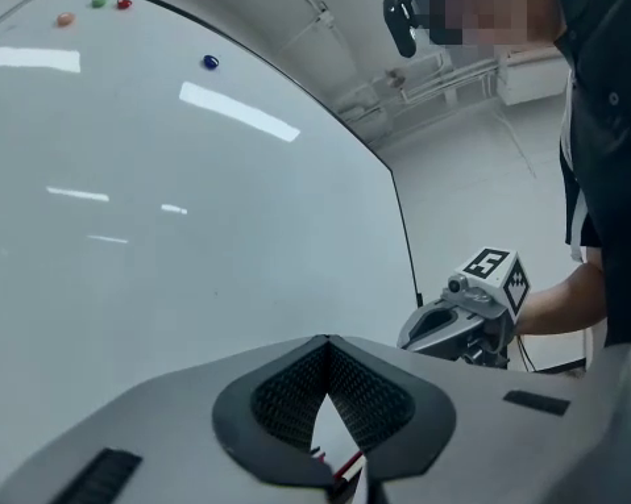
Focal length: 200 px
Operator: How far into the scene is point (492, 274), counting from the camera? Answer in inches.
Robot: 7.3 in
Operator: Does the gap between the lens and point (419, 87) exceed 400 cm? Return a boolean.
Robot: False
